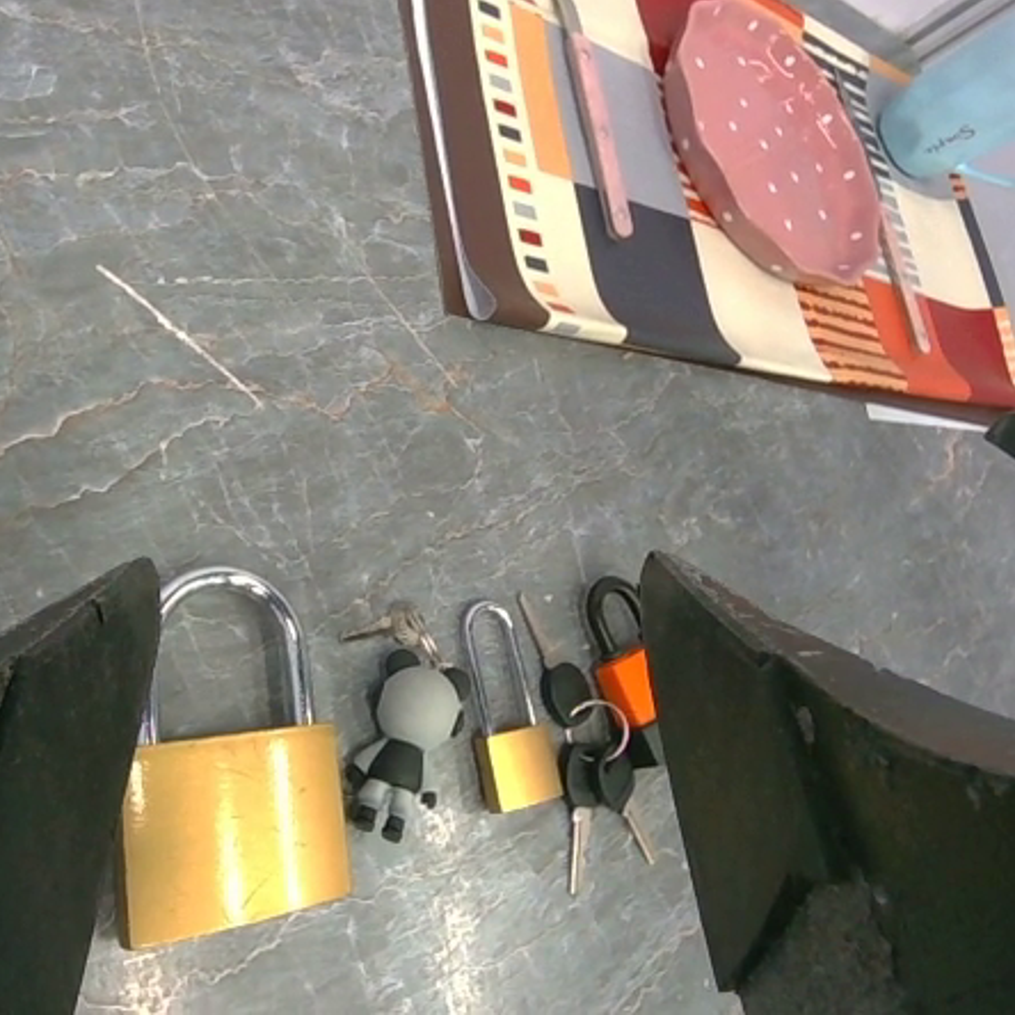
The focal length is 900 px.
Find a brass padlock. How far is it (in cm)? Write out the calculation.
Pixel: (517, 757)
Edges: (488, 602), (525, 804)
Span in pixels = sqrt((525 - 488)^2 + (804 - 602)^2) = 205 px
Real span: about 7.3 cm
Depth = focal length * real span / span in pixels = 900 * 7.3 / 205 = 32.0 cm
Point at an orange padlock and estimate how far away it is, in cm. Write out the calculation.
Pixel: (622, 673)
Edges: (607, 576), (639, 768)
Span in pixels = sqrt((639 - 607)^2 + (768 - 576)^2) = 195 px
Real span: about 7.5 cm
Depth = focal length * real span / span in pixels = 900 * 7.5 / 195 = 34.6 cm
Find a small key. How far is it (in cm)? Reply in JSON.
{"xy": [613, 776], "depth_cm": 33.7}
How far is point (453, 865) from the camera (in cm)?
29.9
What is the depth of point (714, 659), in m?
0.11
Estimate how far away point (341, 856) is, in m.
0.26
